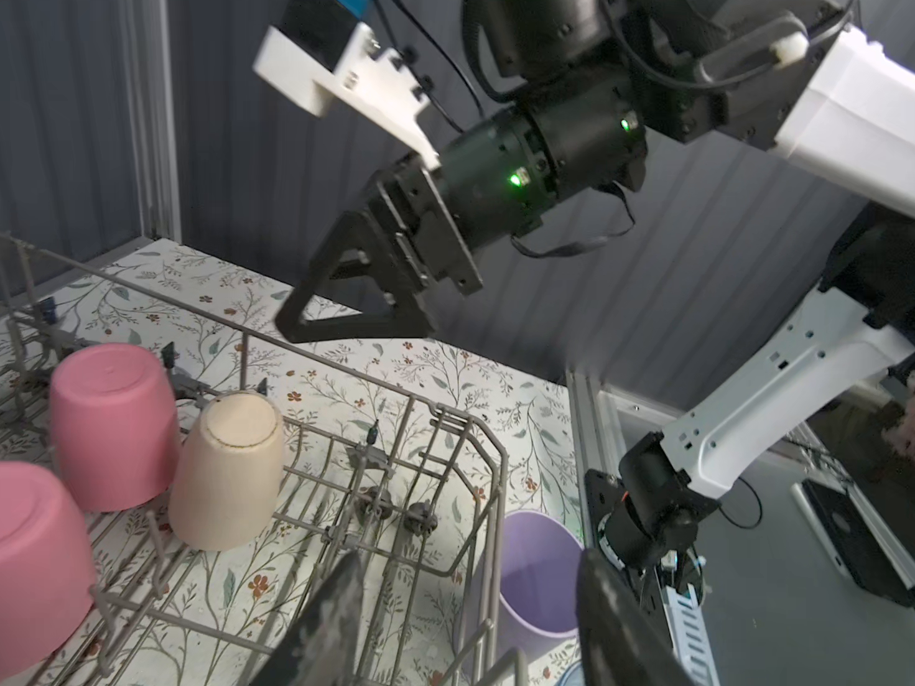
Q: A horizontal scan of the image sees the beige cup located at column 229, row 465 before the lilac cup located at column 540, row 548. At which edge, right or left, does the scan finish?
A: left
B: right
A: B
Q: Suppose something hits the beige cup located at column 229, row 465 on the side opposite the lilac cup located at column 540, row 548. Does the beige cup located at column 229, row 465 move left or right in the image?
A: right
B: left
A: A
